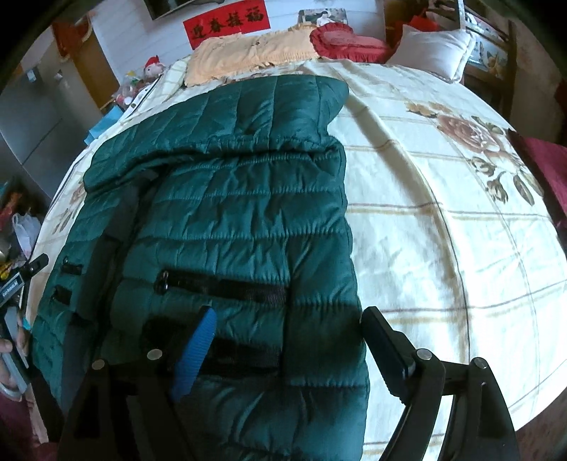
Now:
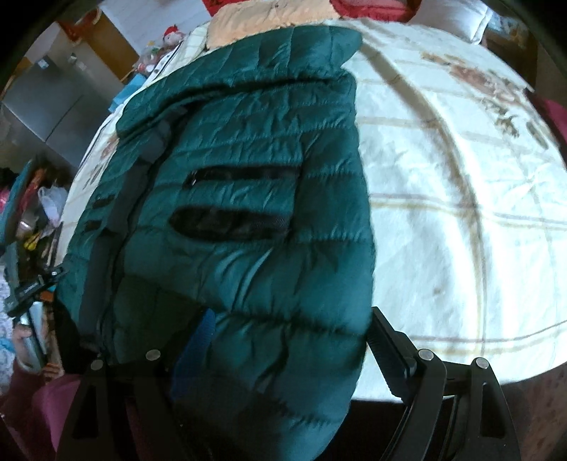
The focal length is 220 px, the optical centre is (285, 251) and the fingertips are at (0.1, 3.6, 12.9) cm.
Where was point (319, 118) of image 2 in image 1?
[308, 219]
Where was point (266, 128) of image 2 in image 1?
[245, 224]
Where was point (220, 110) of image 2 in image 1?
[192, 182]
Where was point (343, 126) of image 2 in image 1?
[336, 230]
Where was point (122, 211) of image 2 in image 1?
[91, 296]
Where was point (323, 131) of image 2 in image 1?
[313, 239]
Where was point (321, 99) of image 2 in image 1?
[308, 183]
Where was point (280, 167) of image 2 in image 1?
[264, 286]
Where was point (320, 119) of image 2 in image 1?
[310, 220]
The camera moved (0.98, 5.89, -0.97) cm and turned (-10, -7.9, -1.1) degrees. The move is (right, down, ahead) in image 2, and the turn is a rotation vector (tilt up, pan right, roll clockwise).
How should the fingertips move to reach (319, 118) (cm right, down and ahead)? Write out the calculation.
Match in image 1: (308, 219)
Lens distortion: too large to triangulate
Depth by eye ≈ 15.6 cm
Right of the camera ≈ 2.8 cm
Down from the camera ≈ -11.0 cm
From the fingertips = (right, down, depth) − fingertips = (2.8, -11.0, 15.6) − (0.1, 3.6, 12.9) = (2.7, -14.6, 2.7) cm
Is that point where the fingertips would close? no
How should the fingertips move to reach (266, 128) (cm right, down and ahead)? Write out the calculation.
Match in image 1: (245, 224)
Lens distortion: too large to triangulate
Depth by eye ≈ 17.2 cm
Right of the camera ≈ -1.7 cm
Down from the camera ≈ -10.9 cm
From the fingertips = (right, down, depth) − fingertips = (-1.7, -10.9, 17.2) − (0.1, 3.6, 12.9) = (-1.8, -14.5, 4.3) cm
Is that point where the fingertips would close? no
